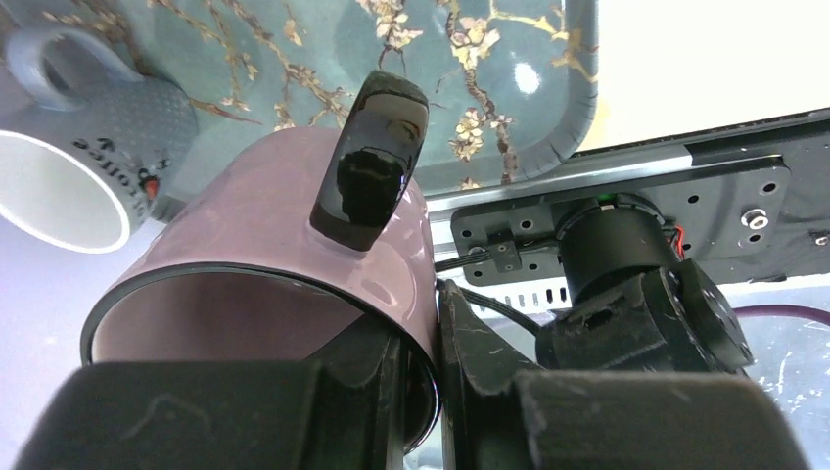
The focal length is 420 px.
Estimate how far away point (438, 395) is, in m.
0.10
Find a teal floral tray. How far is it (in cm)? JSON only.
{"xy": [269, 61], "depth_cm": 22.6}
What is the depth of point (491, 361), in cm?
7.8
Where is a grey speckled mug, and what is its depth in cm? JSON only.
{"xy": [96, 144], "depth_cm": 18.1}
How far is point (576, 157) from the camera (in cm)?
25.7
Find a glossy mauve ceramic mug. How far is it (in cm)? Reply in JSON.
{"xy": [292, 254], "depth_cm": 8.6}
